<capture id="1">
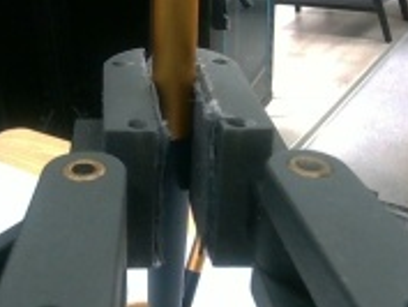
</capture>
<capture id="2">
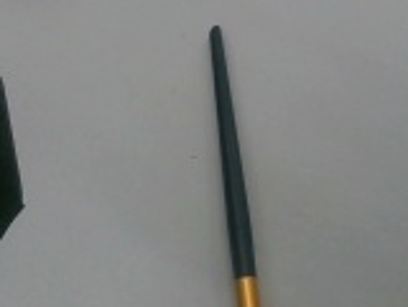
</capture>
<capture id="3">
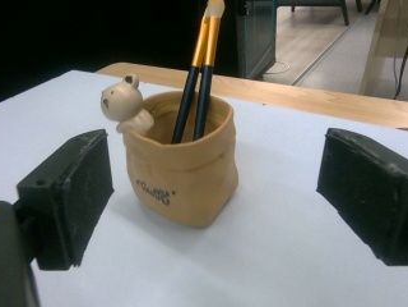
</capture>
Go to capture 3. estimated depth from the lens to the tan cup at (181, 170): 17 centimetres.
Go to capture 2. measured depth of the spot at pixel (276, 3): 24 centimetres.
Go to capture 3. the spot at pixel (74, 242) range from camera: 7 centimetres.
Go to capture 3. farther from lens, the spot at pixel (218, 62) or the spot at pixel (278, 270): The spot at pixel (218, 62).
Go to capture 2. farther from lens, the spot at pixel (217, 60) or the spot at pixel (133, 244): The spot at pixel (217, 60).
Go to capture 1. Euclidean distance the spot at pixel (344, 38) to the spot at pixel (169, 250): 327 centimetres.
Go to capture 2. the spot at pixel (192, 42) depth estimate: 24 centimetres.
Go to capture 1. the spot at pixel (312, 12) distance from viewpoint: 381 centimetres.
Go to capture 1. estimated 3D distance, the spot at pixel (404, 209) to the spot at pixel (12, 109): 121 centimetres.
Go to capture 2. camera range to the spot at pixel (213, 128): 22 centimetres.
